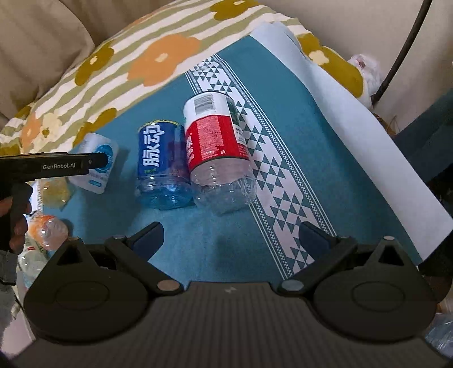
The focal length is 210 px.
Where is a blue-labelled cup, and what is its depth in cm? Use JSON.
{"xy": [162, 167], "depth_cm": 20.1}
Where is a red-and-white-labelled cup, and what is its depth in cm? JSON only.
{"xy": [219, 153], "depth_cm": 19.1}
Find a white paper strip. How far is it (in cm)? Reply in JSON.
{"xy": [339, 119], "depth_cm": 19.3}
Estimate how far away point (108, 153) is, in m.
0.258
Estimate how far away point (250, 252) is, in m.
0.211
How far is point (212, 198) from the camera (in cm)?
20.3
